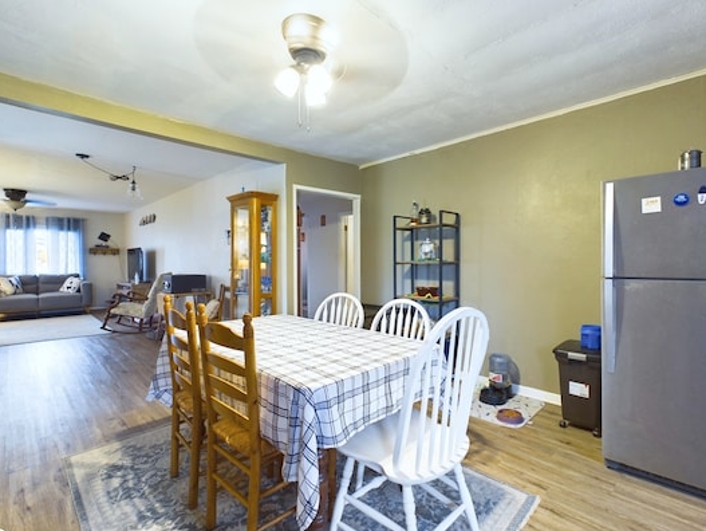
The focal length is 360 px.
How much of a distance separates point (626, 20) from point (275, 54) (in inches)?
71.3

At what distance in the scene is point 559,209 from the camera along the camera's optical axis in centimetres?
281

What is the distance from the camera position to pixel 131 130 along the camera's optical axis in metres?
2.88

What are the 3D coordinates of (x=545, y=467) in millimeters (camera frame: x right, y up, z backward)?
(1129, -1166, -2082)

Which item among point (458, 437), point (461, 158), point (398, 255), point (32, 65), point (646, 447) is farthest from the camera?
point (398, 255)

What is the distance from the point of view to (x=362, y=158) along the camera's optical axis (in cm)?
423

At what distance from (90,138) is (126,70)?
1.81m

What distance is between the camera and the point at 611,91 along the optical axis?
2383 mm

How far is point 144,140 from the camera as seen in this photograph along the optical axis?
3.58 m

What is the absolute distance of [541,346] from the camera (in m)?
2.96

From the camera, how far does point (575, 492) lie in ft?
6.07

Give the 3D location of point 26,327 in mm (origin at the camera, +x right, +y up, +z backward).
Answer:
(-5579, -1046, -6727)

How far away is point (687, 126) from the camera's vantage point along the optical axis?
218cm

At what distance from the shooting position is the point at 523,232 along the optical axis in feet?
9.99

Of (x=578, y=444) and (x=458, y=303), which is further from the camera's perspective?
(x=458, y=303)

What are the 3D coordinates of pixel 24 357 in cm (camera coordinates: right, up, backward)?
(-395, -109, -476)

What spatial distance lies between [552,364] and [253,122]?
3.22 m

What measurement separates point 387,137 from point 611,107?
1854 millimetres

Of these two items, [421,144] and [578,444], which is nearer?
[578,444]

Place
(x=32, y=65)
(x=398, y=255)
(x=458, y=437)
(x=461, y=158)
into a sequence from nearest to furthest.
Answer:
1. (x=458, y=437)
2. (x=32, y=65)
3. (x=461, y=158)
4. (x=398, y=255)

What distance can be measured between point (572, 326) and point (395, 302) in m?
1.50

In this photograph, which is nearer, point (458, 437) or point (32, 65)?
point (458, 437)

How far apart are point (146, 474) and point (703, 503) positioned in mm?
2907
